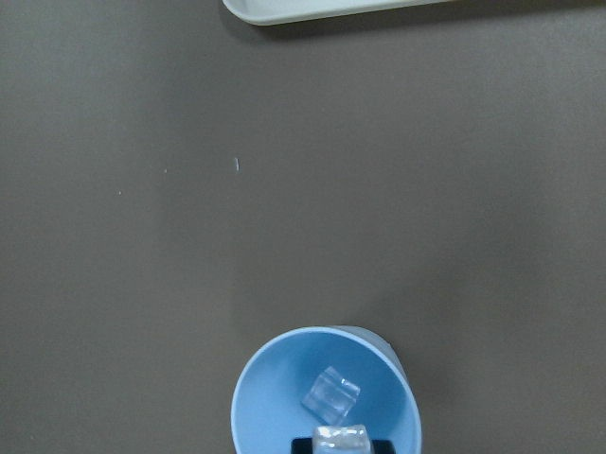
Query: What depth would a depth sensor at the camera report for the spot at pixel (551, 266)?
Options: 88.5cm | 173.8cm | 23.0cm | 45.1cm
Result: 23.0cm
Query: the depth at the spot at pixel (316, 218)?
Options: 26.5cm | 13.8cm
Result: 26.5cm
Query: Are the camera and the spot at pixel (96, 148) separated by more than 50cm?
Options: Yes | No
Result: No
Query: Who is nearer to the camera, the spot at pixel (62, 364) or the spot at pixel (412, 312)?
Options: the spot at pixel (412, 312) | the spot at pixel (62, 364)
Result: the spot at pixel (412, 312)
Query: Camera-to-spot at pixel (575, 302) range?
Options: 22.5cm | 15.5cm | 10.7cm | 7.4cm
Result: 22.5cm
Query: Work out how far the spot at pixel (449, 123) is from the camera's viewpoint.
Options: 24.9cm | 14.8cm | 42.1cm
Result: 24.9cm
